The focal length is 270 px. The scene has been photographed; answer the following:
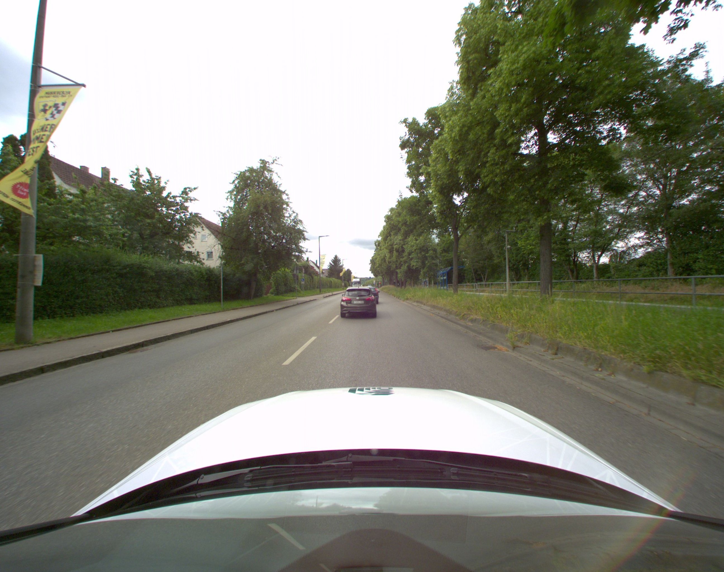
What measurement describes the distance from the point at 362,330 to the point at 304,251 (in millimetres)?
21367

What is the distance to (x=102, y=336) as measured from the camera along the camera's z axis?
8704mm

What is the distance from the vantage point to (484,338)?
783 cm

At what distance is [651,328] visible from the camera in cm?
432

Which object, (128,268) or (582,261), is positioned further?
(582,261)

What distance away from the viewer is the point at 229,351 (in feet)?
22.3

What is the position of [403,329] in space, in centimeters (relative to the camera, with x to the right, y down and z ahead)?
(128, 156, 956)

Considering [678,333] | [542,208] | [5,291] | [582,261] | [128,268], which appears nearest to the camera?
[678,333]

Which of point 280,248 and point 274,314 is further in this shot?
point 280,248

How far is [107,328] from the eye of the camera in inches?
381

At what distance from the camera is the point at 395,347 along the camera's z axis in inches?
269

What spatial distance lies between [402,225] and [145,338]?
1364cm

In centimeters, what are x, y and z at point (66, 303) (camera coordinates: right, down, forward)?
(-1260, 78, 1135)

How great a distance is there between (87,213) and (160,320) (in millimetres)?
5255

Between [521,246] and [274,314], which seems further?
[521,246]

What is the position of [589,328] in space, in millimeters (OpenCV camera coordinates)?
(4139, 813, 5038)

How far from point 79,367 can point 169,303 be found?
13198 mm

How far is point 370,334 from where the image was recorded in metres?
8.77

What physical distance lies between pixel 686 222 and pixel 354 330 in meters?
23.2

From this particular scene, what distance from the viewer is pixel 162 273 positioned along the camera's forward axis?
1624 centimetres

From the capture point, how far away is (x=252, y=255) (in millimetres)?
23421

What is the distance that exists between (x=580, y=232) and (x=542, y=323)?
24122mm

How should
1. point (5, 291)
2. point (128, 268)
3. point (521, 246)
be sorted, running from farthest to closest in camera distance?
point (521, 246)
point (128, 268)
point (5, 291)
